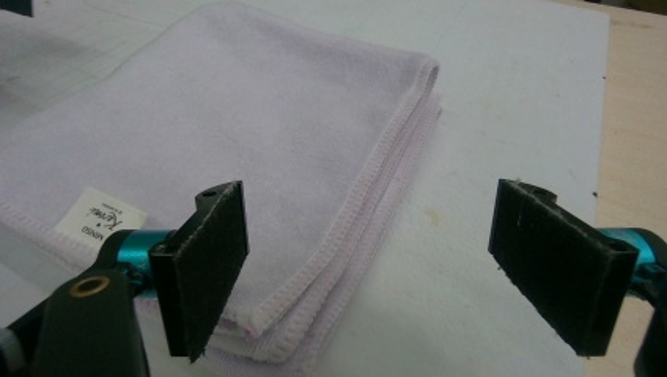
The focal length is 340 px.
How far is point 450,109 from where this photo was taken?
0.741ft

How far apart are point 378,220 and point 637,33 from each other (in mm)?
355

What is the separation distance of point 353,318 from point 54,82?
0.27 m

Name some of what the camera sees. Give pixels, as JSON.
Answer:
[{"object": "label", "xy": [101, 214]}, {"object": "towel", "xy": [260, 148]}]

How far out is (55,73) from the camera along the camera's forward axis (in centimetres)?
25.7

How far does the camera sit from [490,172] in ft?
0.62

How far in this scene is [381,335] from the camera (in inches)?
5.27

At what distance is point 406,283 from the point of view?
0.485 feet

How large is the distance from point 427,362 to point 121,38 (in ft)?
1.09

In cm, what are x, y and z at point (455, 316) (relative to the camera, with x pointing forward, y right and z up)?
(13.9, 5.0, -5.2)

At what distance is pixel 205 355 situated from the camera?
129 millimetres

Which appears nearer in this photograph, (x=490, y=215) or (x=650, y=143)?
(x=490, y=215)

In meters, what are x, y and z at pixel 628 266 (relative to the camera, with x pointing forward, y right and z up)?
(0.063, 0.055, -0.014)

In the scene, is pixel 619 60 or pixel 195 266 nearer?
pixel 195 266

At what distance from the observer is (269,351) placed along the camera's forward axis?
4.62 inches

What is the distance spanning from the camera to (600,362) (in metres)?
0.13

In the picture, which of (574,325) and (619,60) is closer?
(574,325)

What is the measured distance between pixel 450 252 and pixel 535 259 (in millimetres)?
78
